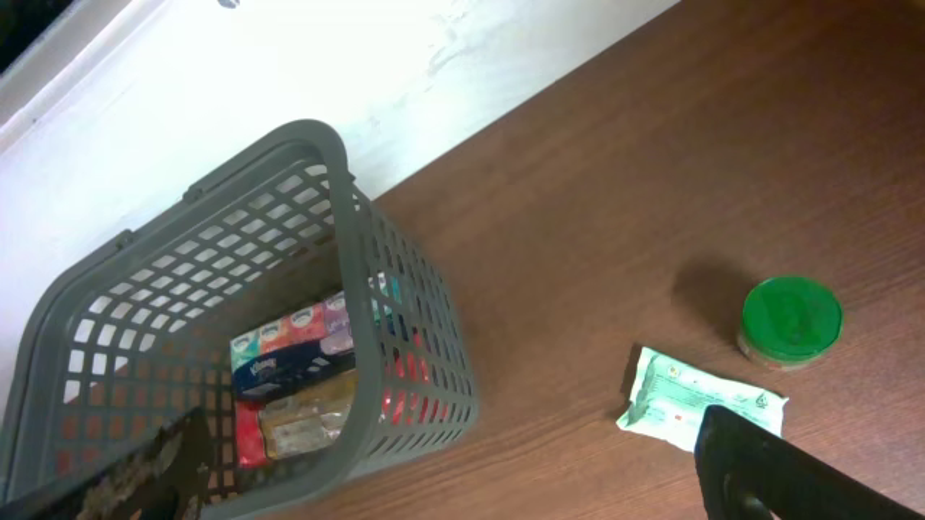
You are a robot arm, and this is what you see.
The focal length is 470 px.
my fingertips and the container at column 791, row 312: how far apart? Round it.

Approximately 0.38 metres.

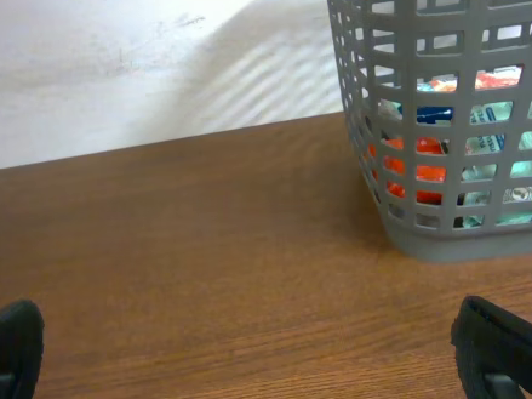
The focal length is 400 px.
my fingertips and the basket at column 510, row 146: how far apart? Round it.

Approximately 0.24 metres.

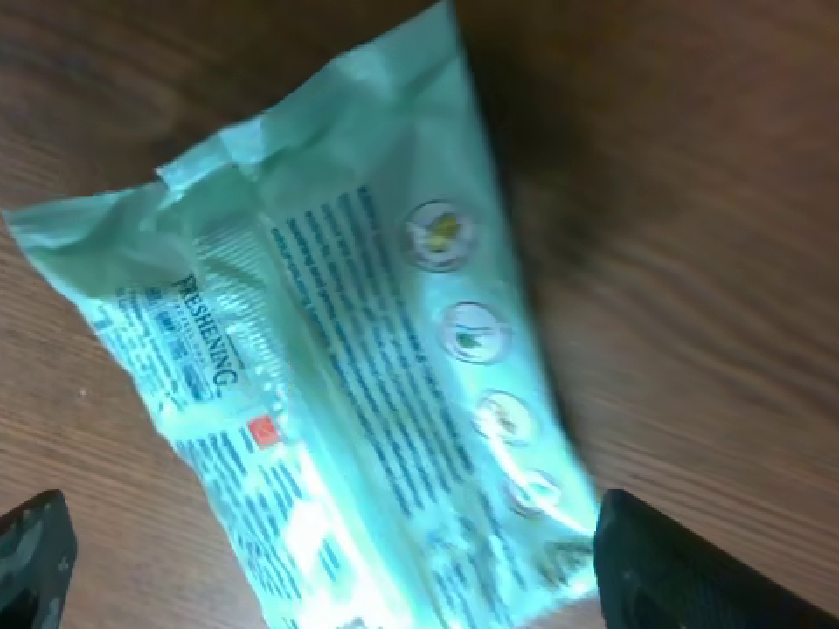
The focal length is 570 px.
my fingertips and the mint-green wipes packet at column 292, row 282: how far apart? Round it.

Approximately 0.04 metres.

